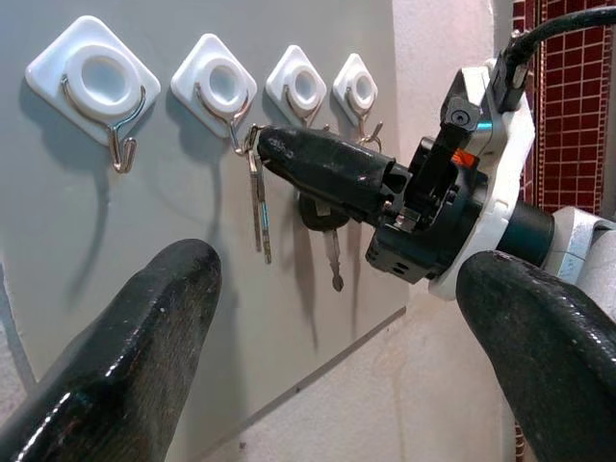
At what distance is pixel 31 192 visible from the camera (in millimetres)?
154

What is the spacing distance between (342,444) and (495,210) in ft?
0.884

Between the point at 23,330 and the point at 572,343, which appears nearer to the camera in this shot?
the point at 572,343

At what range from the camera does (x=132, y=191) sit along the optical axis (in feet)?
0.597

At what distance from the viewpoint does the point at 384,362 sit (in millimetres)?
375

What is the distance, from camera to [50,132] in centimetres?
15.7

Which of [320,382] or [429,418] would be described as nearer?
[320,382]

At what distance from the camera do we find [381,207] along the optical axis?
173 mm

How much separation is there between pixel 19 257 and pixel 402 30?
1.105 feet

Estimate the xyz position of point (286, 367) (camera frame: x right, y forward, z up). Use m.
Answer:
(-0.018, 0.273, -0.095)

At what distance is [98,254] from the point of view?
0.174 metres

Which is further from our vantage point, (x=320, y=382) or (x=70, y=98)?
(x=320, y=382)

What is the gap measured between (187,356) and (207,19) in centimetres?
18.5

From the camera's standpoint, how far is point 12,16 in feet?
0.473

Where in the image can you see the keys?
(260, 196)

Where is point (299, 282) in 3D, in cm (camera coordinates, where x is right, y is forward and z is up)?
(-0.9, 27.2, -3.6)

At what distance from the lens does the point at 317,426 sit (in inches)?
12.08

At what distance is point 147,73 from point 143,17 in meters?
0.026
